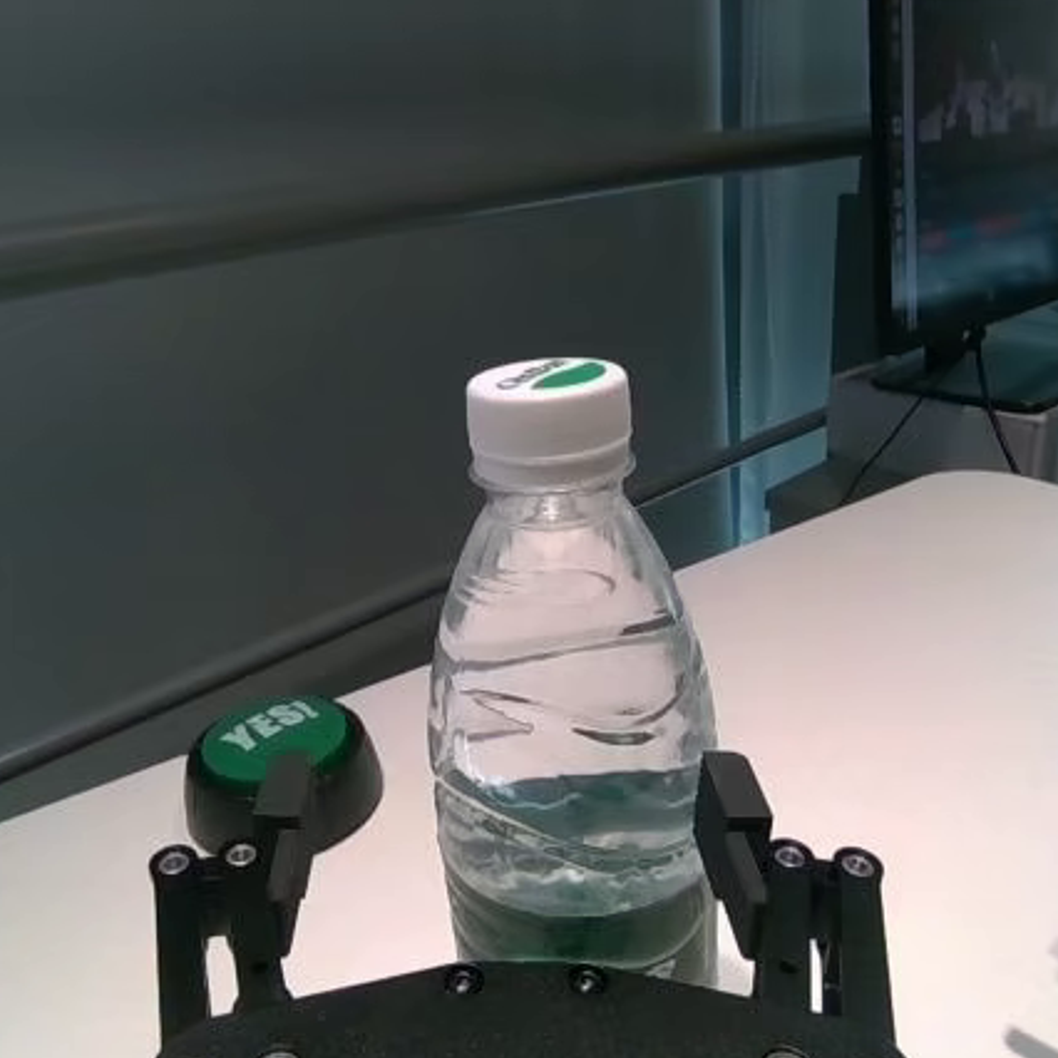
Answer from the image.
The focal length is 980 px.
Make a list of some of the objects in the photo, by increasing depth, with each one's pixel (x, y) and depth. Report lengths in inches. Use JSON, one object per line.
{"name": "clear plastic water bottle", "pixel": [572, 716], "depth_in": 7.6}
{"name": "green button", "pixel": [239, 751], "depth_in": 16.5}

